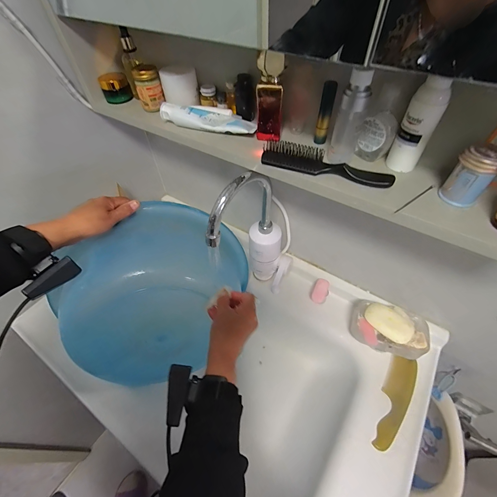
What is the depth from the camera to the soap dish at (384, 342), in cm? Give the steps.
Edge pixels: (349, 318), (430, 340)
True size parallel to the image plane ≈ 16.7 cm
Size in the image = √((430 - 349)² + (340 - 318)²) = 84 px
Focal length ≈ 260 px
Distance = focal length × true size / size in the image = 260 × 16.7 / 84 = 51.7 cm
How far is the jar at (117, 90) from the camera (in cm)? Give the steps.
Edge pixels: (108, 72), (122, 103)
True size parallel to the image plane ≈ 6.5 cm
Size in the image = √((122 - 108)² + (103 - 72)²) = 34 px
Distance = focal length × true size / size in the image = 260 × 6.5 / 34 = 49.7 cm
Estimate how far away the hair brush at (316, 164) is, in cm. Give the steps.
Edge pixels: (263, 150), (395, 179)
True size parallel to the image plane ≈ 17.5 cm
Size in the image = √((395 - 263)² + (179 - 150)²) = 135 px
Distance = focal length × true size / size in the image = 260 × 17.5 / 135 = 33.7 cm
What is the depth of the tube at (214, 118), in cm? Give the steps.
Edge pixels: (159, 111), (256, 126)
True size parallel to the image plane ≈ 15.8 cm
Size in the image = √((256 - 159)² + (126 - 111)²) = 98 px
Distance = focal length × true size / size in the image = 260 × 15.8 / 98 = 41.9 cm
